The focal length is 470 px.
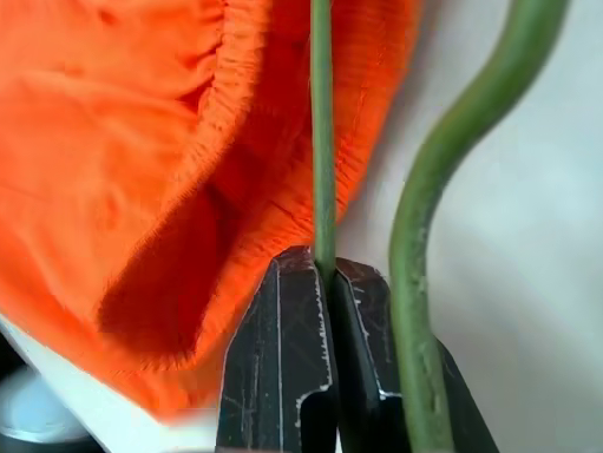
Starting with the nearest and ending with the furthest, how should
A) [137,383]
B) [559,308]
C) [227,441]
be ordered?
[227,441], [559,308], [137,383]

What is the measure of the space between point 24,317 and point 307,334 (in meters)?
0.17

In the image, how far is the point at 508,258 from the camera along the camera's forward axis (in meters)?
0.11

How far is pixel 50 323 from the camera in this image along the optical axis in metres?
0.18

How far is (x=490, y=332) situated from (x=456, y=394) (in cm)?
6.3

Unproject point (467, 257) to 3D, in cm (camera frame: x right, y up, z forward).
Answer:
(4.2, -0.8, 11.8)

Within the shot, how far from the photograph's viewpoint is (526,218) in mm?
113

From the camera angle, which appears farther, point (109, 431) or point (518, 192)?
point (109, 431)

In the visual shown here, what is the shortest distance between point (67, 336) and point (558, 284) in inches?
6.52

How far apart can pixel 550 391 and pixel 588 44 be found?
8.1cm

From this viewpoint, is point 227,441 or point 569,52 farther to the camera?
point 569,52

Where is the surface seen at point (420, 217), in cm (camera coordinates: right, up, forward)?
(1.4, 0.1, 5.7)

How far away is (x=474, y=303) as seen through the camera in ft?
0.38

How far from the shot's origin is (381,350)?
6.1 centimetres

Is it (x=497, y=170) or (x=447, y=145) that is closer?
(x=447, y=145)

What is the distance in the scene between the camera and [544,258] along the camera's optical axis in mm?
111

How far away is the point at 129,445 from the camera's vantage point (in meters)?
0.16

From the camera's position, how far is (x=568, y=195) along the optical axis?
0.359 feet

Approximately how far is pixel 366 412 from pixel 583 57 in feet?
0.33

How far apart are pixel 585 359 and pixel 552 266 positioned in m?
0.02

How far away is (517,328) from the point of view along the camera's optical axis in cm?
11.2

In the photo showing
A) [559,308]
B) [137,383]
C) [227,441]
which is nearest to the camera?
[227,441]

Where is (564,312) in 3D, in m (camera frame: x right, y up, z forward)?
(0.061, -0.020, 0.108)
